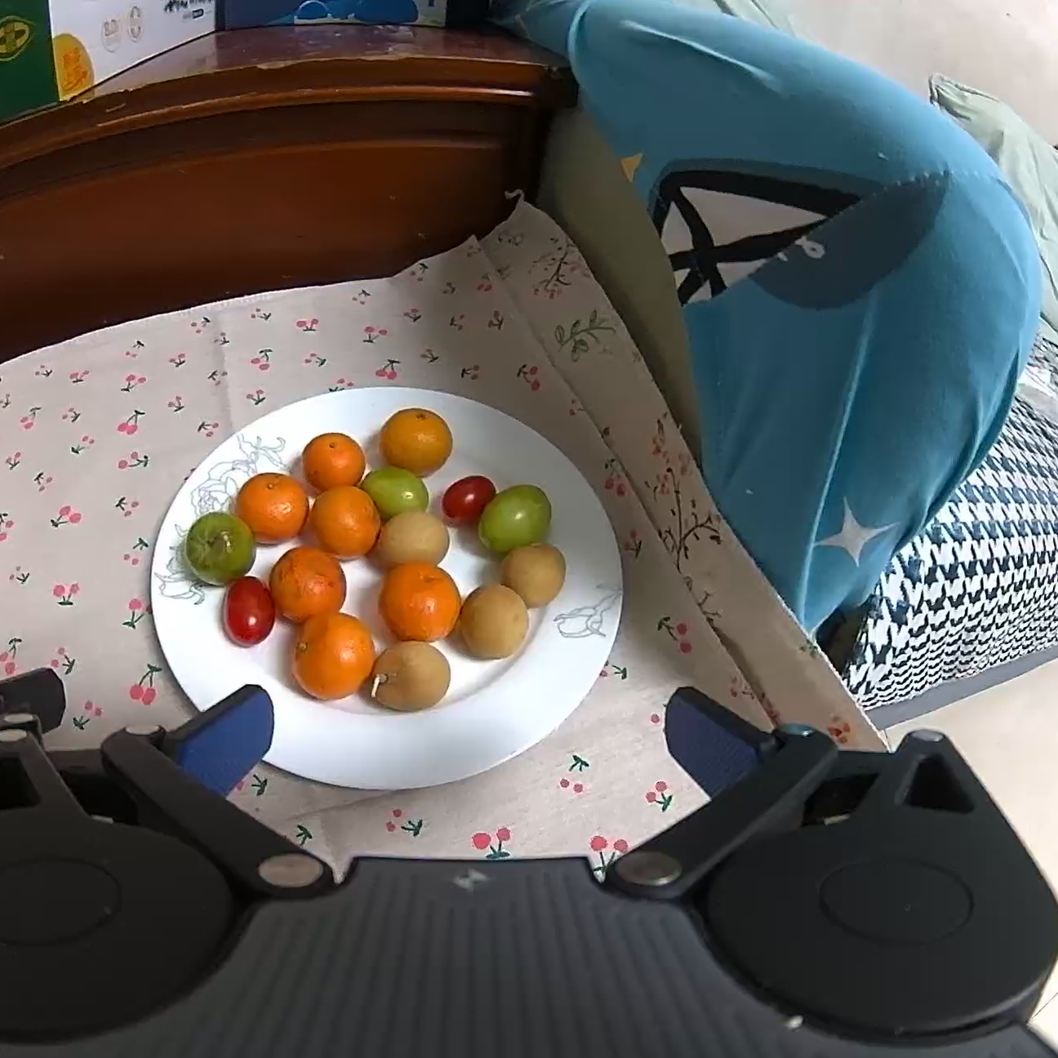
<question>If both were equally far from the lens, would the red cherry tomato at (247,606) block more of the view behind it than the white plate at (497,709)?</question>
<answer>no</answer>
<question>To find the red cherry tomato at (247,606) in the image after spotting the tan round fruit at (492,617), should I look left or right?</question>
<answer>left</answer>
